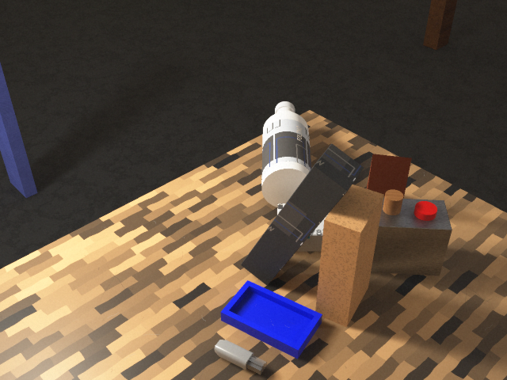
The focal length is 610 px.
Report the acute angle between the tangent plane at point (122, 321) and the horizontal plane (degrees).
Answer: 0
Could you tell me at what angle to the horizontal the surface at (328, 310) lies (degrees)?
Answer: 90
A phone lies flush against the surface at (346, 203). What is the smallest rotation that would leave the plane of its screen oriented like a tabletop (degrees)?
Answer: 0
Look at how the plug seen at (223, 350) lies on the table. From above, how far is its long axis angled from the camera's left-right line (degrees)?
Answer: 30
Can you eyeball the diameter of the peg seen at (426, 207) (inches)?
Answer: 0.9
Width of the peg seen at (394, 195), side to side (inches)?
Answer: 0.8
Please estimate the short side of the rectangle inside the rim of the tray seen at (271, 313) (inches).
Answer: 1.6
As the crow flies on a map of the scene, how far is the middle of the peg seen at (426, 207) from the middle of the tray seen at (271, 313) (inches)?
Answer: 7.6
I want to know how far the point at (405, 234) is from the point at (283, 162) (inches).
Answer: 7.0
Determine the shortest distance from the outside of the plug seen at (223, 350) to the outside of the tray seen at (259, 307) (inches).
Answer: 0.9
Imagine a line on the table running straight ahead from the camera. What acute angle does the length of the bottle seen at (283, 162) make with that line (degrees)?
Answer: 1
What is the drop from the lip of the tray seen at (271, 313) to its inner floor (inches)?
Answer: 0.3
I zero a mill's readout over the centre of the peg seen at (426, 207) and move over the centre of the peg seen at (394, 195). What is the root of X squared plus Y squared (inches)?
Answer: 1.4
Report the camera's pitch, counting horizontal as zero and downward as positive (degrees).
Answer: 39
